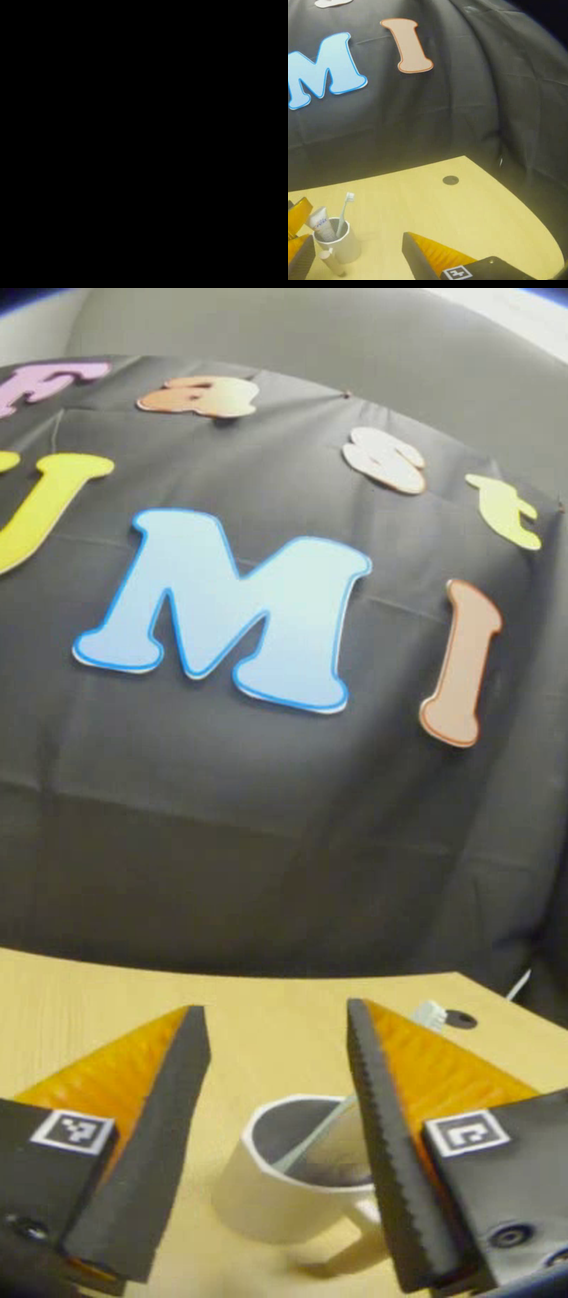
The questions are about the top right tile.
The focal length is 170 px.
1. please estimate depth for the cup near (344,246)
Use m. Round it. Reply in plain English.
From the viewpoint of this photo, the cup near (344,246) is 0.19 m away.
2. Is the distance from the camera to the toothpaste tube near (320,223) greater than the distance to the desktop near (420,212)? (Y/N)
N
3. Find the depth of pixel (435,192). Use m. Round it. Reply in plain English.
As far as I can tell, pixel (435,192) is 0.45 m from the camera.
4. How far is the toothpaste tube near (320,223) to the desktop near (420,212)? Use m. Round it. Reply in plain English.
The distance separating the toothpaste tube near (320,223) and the desktop near (420,212) is roughly 0.25 m.
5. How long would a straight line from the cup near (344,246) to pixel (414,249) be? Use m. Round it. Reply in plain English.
The distance separating the cup near (344,246) and pixel (414,249) is roughly 0.18 m.
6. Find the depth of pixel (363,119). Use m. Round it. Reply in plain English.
Relative to the camera, pixel (363,119) sits at a depth of 0.59 m.
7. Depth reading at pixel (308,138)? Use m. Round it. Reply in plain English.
The depth at pixel (308,138) is 0.53 m.
